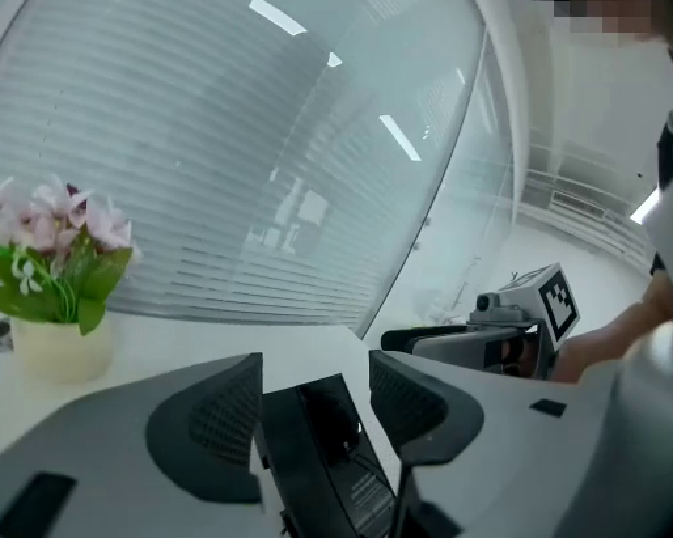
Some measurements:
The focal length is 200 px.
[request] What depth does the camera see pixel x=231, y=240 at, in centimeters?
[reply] 32.5 centimeters
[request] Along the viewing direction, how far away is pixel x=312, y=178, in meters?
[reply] 0.369 meters
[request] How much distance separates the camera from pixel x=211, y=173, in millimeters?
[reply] 254 millimeters
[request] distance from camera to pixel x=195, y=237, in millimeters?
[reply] 283 millimeters
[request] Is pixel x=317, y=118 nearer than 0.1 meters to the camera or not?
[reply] no
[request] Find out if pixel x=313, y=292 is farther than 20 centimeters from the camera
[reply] yes
